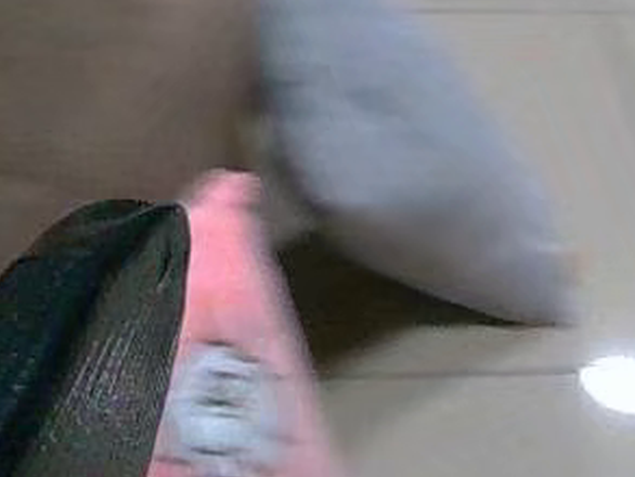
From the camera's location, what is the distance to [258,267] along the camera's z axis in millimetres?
492

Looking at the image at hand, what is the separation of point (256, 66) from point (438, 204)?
16.3 centimetres

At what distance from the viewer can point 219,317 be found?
0.456 m

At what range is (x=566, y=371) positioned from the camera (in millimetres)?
799

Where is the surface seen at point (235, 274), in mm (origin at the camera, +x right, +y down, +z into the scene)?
(-43, 18, 467)

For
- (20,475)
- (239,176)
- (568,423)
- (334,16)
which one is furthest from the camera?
(568,423)

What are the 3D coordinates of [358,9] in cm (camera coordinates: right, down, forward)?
(2.9, -16.4, 62.1)

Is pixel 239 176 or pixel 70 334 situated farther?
pixel 239 176

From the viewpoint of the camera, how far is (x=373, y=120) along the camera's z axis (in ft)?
1.891

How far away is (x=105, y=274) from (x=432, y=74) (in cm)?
58.7

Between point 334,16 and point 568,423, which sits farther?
point 568,423

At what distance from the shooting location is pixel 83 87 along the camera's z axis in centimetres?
50.1

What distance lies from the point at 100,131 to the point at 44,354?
44.7 centimetres

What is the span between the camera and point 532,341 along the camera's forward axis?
0.821m

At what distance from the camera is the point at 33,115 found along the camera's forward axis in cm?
48.1

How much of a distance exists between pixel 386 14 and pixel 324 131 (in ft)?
0.434

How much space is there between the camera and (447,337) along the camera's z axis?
2.731ft

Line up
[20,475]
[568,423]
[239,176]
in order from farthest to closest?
[568,423], [239,176], [20,475]

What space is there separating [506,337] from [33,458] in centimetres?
79.0

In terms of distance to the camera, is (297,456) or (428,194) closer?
(297,456)

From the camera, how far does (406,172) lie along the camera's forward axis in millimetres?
586

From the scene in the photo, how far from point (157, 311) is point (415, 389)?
72.8 centimetres

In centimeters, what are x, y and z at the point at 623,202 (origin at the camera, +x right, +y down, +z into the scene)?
(32.3, -3.7, 90.9)
